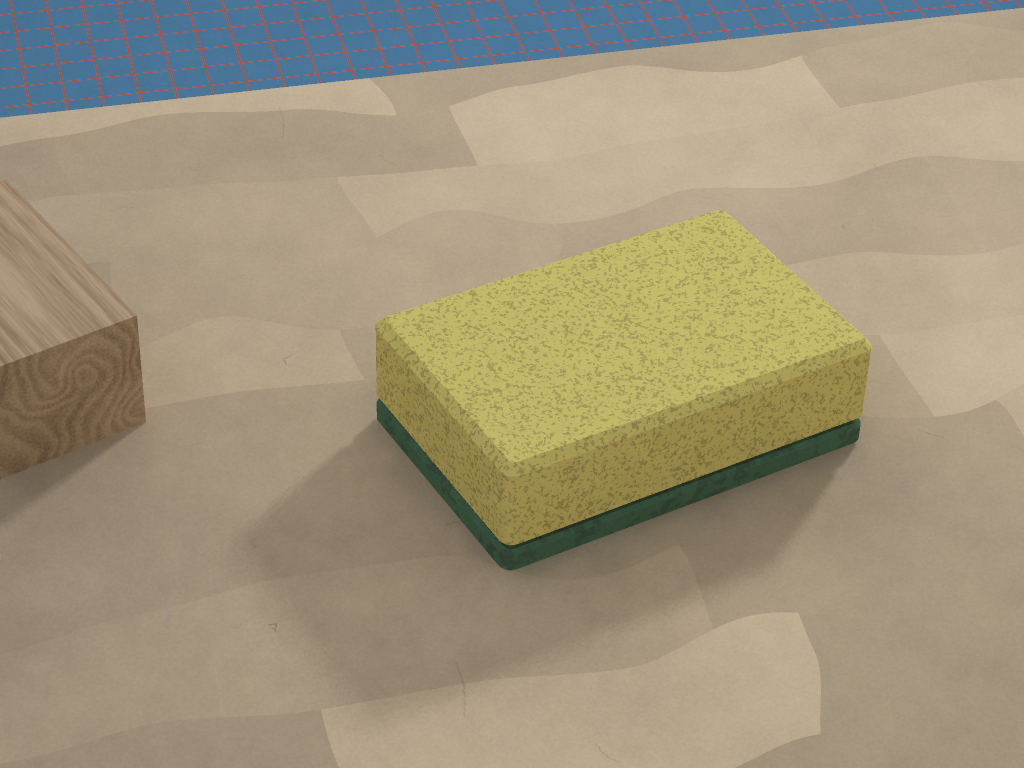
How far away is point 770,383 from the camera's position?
0.535m

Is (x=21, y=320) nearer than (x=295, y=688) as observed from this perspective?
No

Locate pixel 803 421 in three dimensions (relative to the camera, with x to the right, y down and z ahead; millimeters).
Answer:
(63, 8, 547)

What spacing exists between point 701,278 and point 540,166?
9.7cm

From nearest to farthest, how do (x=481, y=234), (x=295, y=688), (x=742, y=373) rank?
(x=295, y=688) → (x=742, y=373) → (x=481, y=234)

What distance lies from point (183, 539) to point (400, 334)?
6.3 cm

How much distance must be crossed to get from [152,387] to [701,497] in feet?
0.416

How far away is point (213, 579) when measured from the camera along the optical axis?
0.523 m

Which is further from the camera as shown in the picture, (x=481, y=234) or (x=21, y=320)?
(x=481, y=234)

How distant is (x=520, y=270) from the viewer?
0.610 meters

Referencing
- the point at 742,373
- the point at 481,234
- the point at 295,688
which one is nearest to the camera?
the point at 295,688

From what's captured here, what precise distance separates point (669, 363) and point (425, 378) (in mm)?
52

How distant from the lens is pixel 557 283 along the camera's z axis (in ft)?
1.831

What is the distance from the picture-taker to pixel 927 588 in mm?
526

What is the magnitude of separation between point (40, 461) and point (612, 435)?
0.414 ft

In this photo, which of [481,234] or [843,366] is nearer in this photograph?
[843,366]

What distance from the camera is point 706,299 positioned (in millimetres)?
555

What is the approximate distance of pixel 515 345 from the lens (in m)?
0.540

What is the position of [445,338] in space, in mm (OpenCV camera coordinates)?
(-14, -10, 542)

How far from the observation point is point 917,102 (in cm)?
67.4

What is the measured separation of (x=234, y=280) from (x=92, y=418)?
0.066m

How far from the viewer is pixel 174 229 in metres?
0.620

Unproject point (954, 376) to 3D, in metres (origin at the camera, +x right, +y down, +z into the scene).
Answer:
(0.101, -0.002, 0.582)
